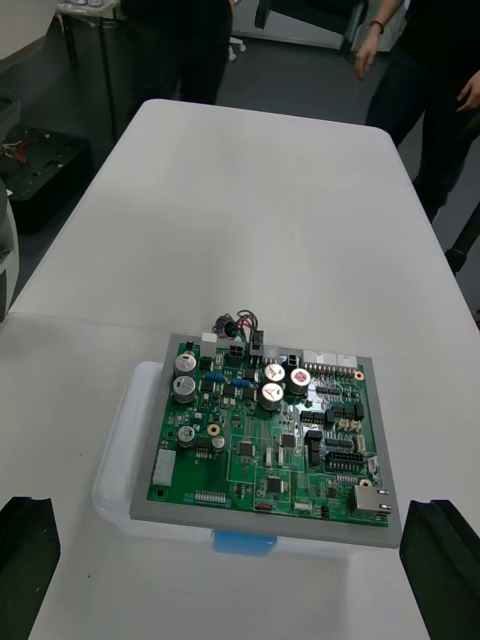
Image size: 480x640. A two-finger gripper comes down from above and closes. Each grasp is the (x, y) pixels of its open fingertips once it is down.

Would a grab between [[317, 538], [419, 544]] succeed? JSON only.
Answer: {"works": false, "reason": "misses"}

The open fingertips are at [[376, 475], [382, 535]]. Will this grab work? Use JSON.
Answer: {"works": true}

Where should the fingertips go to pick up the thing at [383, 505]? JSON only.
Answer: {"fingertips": [[364, 475], [371, 532]]}

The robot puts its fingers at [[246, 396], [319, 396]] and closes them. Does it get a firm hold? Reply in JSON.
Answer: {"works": true}

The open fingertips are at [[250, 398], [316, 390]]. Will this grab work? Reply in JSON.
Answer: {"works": true}

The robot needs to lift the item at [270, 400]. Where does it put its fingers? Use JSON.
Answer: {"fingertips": [[247, 394], [318, 389]]}

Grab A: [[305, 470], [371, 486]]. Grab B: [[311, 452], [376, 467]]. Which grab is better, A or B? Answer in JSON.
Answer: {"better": "B", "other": "misses"}

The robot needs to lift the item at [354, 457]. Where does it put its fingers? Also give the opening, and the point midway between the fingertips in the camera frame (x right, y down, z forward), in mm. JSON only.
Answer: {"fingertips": [[342, 442], [346, 479]], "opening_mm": 30, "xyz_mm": [84, 107, 300]}

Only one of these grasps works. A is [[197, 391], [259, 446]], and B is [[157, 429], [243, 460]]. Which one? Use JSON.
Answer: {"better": "B", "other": "misses"}

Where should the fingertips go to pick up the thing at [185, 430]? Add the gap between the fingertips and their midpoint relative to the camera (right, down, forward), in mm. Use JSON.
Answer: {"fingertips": [[187, 418], [205, 468]], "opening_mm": 42, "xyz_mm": [-29, 92, 297]}

